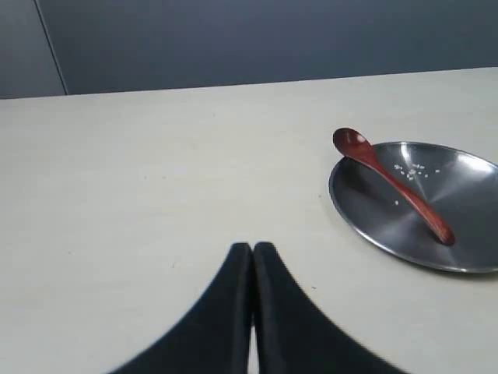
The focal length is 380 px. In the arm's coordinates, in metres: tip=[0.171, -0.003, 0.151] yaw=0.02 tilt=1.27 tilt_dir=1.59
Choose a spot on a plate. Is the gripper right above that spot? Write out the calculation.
Plate: pixel (455, 181)
Where the gripper would land: below the picture
Offset right in the picture ≈ 0.225 m
Offset up in the picture ≈ 0.250 m
Picture right, in the arm's axes = (cos(yaw), sin(yaw)) = (cos(0.02), sin(0.02)) = (1.000, 0.020)
Picture up, in the arm's axes = (-sin(yaw), cos(yaw)) = (-0.020, 1.000)
Move = offset right × picture right + offset up × picture up = 0.225 × (1.000, 0.020) + 0.250 × (-0.020, 1.000) = (0.220, 0.255) m
Goal = tip + move = (0.171, -0.003) + (0.220, 0.255) = (0.391, 0.252) m
Distance to move = √(0.220² + 0.255²) = 0.337 m
Lined up (within 0.02 m)? 0.337 ≥ 0.02, so no
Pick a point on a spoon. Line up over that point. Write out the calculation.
Spoon: pixel (350, 143)
Where the gripper would land: below the picture
Offset right in the picture ≈ 0.119 m
Offset up in the picture ≈ 0.297 m
Picture right, in the arm's axes = (cos(yaw), sin(yaw)) = (cos(0.02), sin(0.02)) = (1.000, 0.020)
Picture up, in the arm's axes = (-sin(yaw), cos(yaw)) = (-0.020, 1.000)
Move = offset right × picture right + offset up × picture up = 0.119 × (1.000, 0.020) + 0.297 × (-0.020, 1.000) = (0.113, 0.299) m
Goal = tip + move = (0.171, -0.003) + (0.113, 0.299) = (0.284, 0.296) m
Distance to move = √(0.113² + 0.299²) = 0.320 m
Lined up already (within 0.02 m)? 0.320 ≥ 0.02, so no
